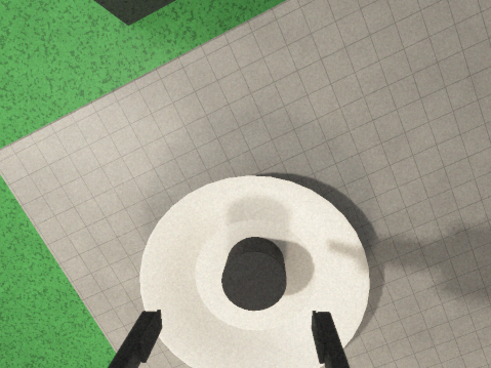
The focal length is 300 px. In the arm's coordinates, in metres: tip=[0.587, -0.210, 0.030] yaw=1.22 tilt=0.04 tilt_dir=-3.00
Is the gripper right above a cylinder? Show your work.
Cylinder: pixel (254, 274)
Going straight down, the gripper lands at: (251, 225)
Error right in the image ≈ 0.004 m
Error up in the image ≈ -0.027 m
Image right, in the arm's axes = (cos(yaw), sin(yaw)) = (cos(1.22), sin(1.22)) = (0.344, 0.939)
Image up, in the arm's axes = (-sin(yaw), cos(yaw)) = (-0.939, 0.344)
Move = error right × image right + error up × image up = 0.004 × (0.344, 0.939) + (-0.027) × (-0.939, 0.344) = (0.027, -0.006) m
Goal = tip + move = (0.587, -0.210) + (0.027, -0.006) = (0.614, -0.216) m
Distance to move = √(0.027² + (-0.006)²) = 0.028 m
Lined up (within 0.02 m)? 0.028 ≥ 0.02, so no
